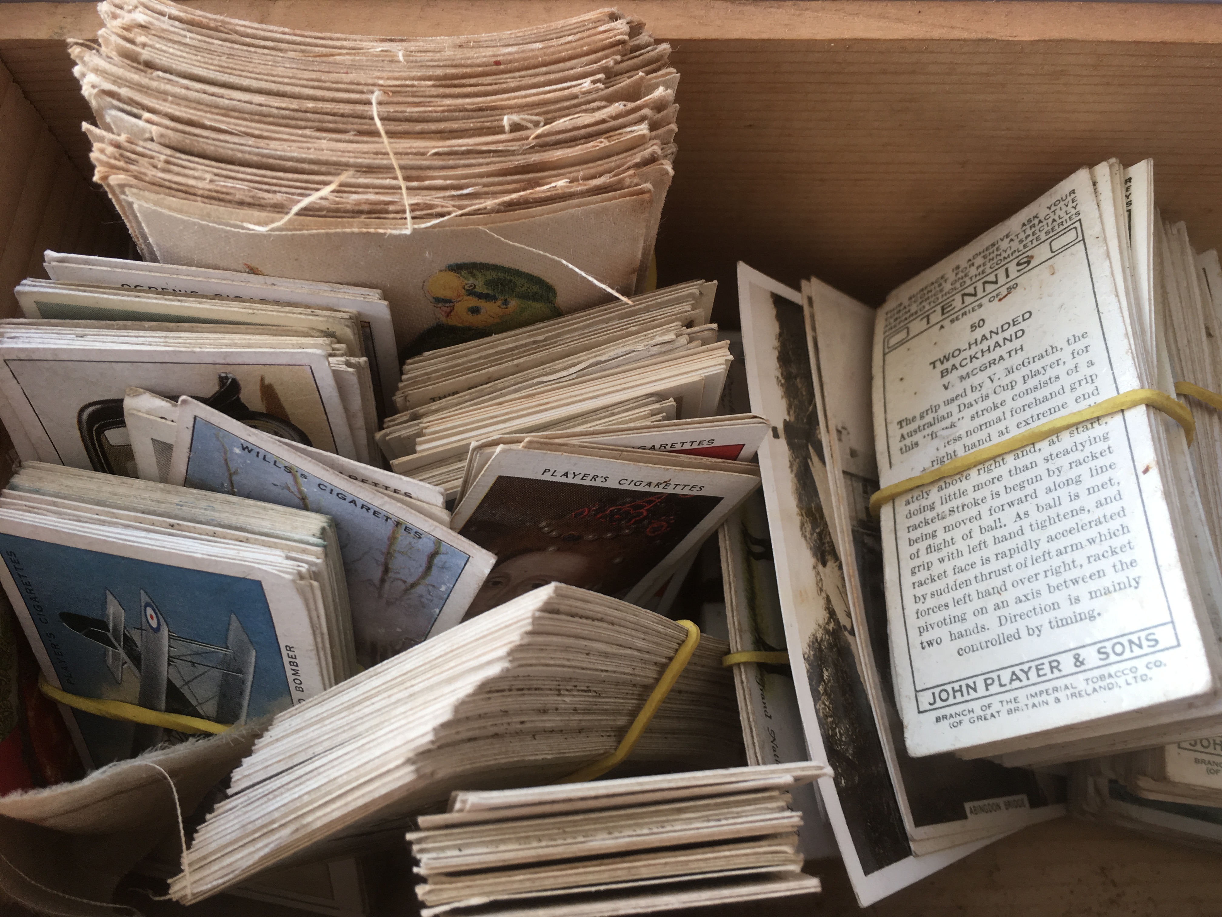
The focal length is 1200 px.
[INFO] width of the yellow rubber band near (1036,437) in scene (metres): 0.002
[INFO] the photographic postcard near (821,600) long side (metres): 0.084
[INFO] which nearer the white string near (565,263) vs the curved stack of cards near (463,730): curved stack of cards
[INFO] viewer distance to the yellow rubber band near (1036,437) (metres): 0.148
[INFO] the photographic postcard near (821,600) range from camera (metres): 0.158
